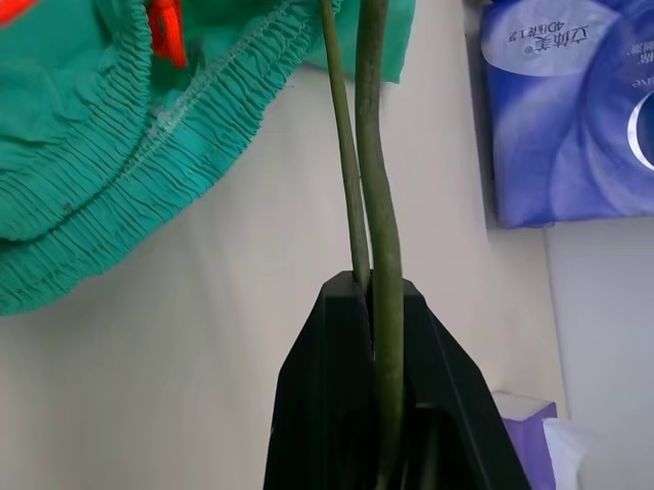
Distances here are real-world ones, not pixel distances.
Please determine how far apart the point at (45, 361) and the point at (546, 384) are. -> 59.9 centimeters
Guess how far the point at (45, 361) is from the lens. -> 15.3 centimeters
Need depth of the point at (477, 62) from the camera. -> 45.2 centimeters
